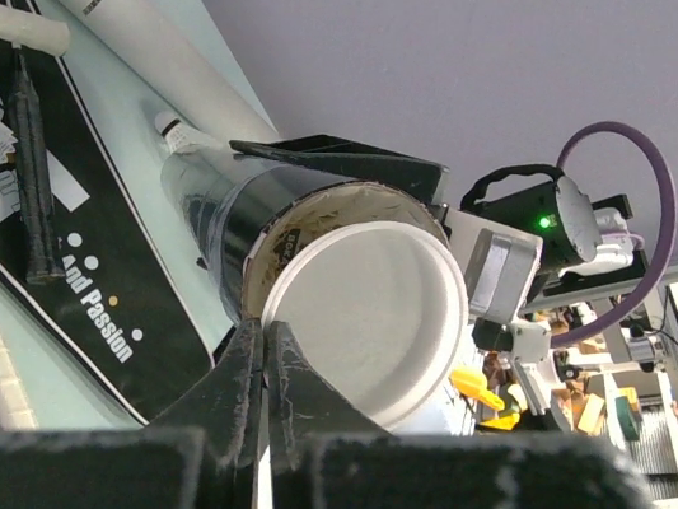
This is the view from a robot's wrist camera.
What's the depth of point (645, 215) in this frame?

826mm

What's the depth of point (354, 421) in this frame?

80mm

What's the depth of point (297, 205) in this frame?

150mm

